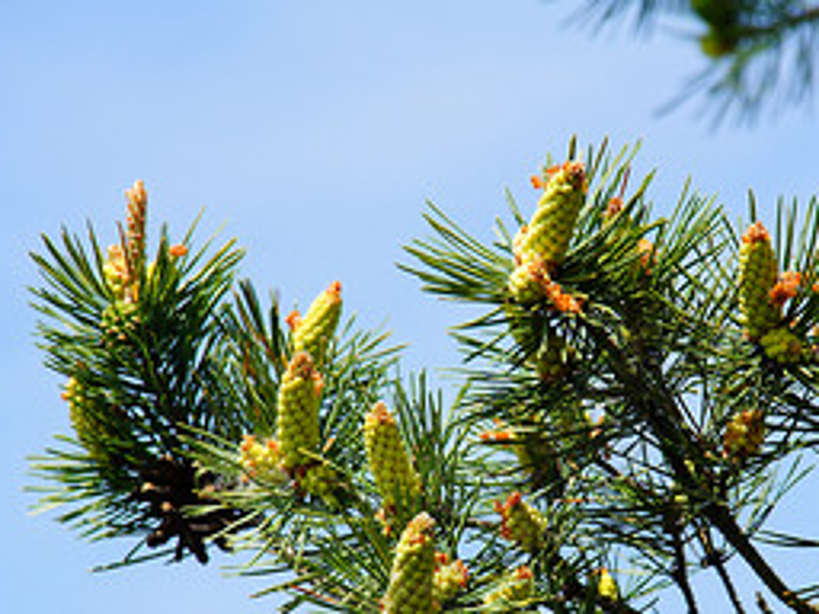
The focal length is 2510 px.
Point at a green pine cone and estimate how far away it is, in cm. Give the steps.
Location: (756, 283)
Edge pixels: (756, 225), (756, 340)
Size in the image = 340 - 225 = 115 px
True size ~ 3.4 cm
Depth = focal length * true size / size in the image = 2510 * 3.4 / 115 = 74.2 cm
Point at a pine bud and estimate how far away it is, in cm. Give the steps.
Location: (299, 410)
Edge pixels: (295, 468), (302, 353)
Size in the image = sqrt((302 - 295)**2 + (468 - 353)**2) = 115 px
True size ~ 3.4 cm
Depth = focal length * true size / size in the image = 2510 * 3.4 / 115 = 74.2 cm
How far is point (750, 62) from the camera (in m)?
0.635
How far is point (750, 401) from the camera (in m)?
0.765
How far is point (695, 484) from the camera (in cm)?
75.7
